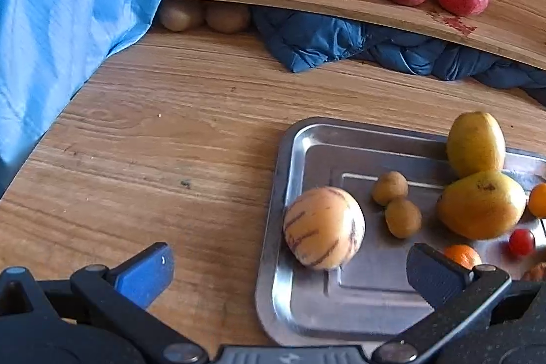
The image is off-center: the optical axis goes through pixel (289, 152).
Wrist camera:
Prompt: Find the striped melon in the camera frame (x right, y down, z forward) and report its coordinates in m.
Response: (0.020, 0.042, 0.213)

